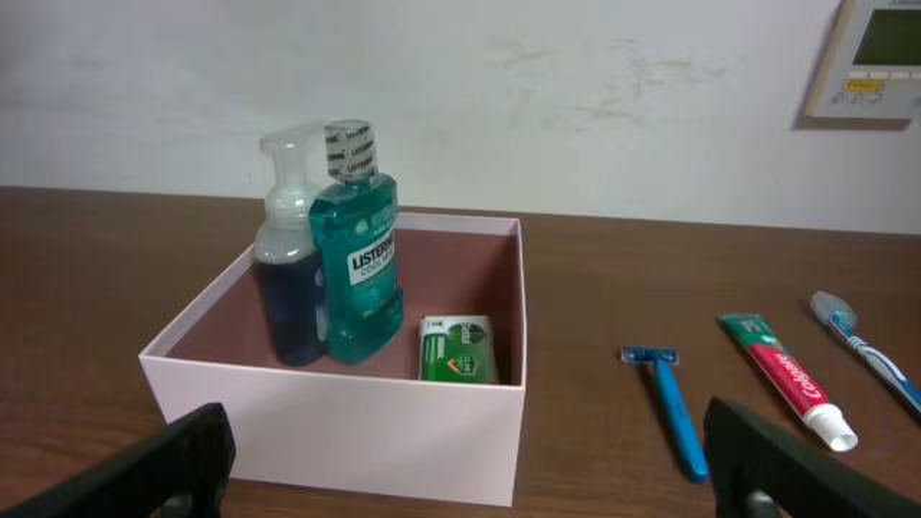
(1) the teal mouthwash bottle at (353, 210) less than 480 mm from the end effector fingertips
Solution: Yes.
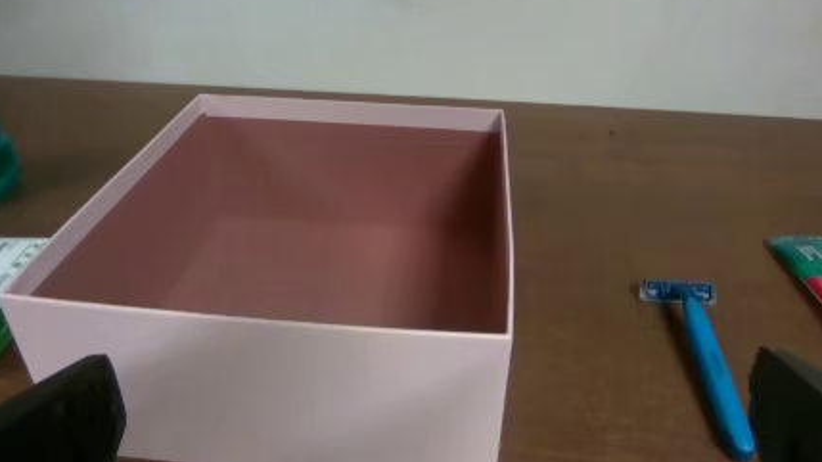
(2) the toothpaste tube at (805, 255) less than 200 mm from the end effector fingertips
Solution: No.
